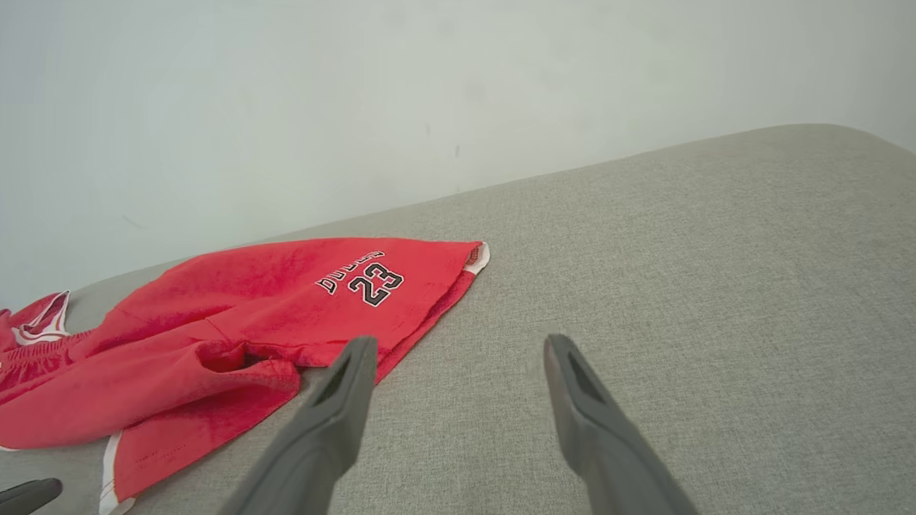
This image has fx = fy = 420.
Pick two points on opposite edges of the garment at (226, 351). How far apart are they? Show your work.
Physical size ≈ 32.3 cm
Edge pixels: (35, 447), (447, 242)
Size in pixels = √((447 - 35)² + (447 - 242)²) = 460 px
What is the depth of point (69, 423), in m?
0.267
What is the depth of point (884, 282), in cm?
23.2
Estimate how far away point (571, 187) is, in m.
0.405
